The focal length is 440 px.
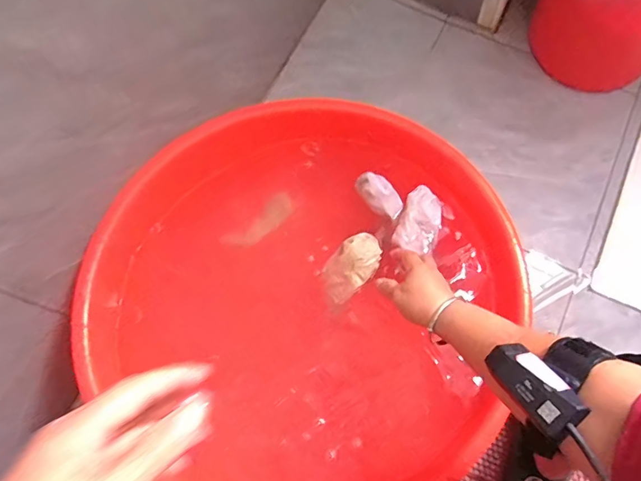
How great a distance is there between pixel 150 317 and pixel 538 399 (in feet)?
1.654

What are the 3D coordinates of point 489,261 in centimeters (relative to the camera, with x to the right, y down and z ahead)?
(22.9, 2.9, 57.5)

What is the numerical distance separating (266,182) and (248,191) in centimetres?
3.0

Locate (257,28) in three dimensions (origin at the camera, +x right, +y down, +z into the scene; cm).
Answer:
(-9.7, -34.2, 78.7)

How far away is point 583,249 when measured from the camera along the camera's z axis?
2.349 ft

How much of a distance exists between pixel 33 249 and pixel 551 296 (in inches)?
28.13

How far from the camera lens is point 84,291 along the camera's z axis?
0.563 meters

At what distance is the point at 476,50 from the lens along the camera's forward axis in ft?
2.844

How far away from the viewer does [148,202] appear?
63.2 centimetres

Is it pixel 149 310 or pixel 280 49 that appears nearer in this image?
pixel 149 310

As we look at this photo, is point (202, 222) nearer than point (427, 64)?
Yes

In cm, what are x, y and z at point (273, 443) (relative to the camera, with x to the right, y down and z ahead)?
(-5.4, 24.2, 51.5)

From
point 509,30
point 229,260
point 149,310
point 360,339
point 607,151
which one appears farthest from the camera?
point 509,30

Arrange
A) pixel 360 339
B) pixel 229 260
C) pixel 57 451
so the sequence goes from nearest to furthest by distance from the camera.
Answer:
pixel 57 451
pixel 360 339
pixel 229 260

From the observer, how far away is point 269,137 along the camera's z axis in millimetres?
676

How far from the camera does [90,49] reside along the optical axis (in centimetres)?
51.2

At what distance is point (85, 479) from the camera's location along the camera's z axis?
205mm

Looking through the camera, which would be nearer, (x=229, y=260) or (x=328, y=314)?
(x=328, y=314)

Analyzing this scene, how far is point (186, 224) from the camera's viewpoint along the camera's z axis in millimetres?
659

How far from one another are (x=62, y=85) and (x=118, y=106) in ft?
0.257

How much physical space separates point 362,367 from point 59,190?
398mm

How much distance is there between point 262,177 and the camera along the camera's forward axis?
68.9 centimetres

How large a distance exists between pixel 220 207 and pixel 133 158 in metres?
0.126
